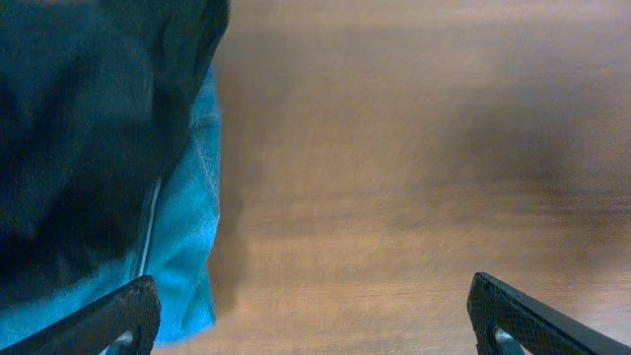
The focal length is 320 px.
**Measure the sideways offset of the black fabric at (105, 59) from the jaws.**
My estimate is 13 cm left.

**How far must the end effector move forward until its tips are level with the black fabric at (105, 59)?**
Still 14 cm.

